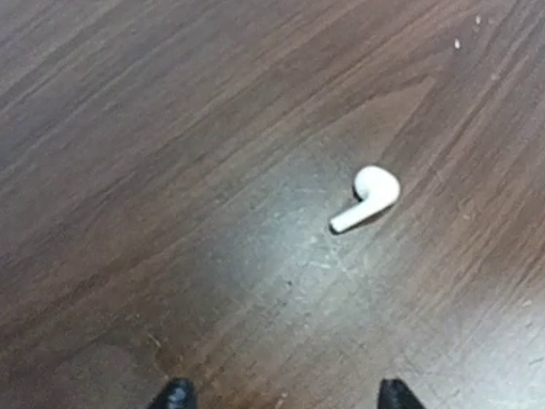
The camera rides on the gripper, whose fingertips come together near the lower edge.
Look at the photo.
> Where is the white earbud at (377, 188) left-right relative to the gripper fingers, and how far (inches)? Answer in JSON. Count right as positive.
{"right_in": 1.5}
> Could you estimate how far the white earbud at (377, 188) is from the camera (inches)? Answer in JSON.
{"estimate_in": 7.9}
